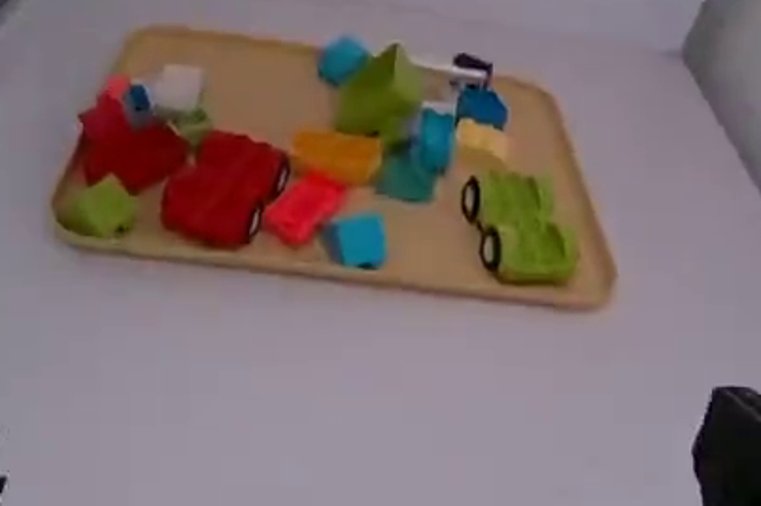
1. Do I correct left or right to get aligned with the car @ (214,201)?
left
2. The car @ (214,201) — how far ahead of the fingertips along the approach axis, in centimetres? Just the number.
34.3
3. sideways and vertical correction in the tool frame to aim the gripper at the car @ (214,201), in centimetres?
left 8.5, down 15.6
